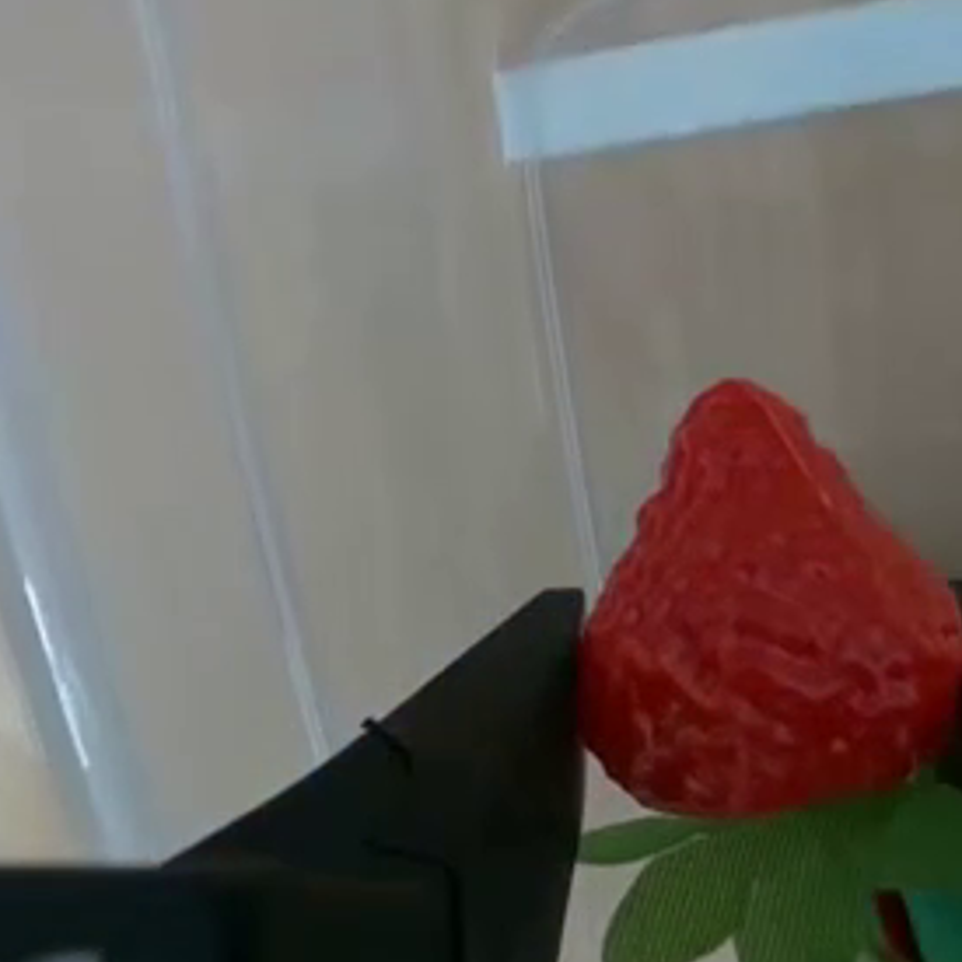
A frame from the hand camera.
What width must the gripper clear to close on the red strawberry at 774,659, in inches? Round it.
1 inch.

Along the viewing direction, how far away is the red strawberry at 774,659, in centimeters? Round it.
9 centimeters.

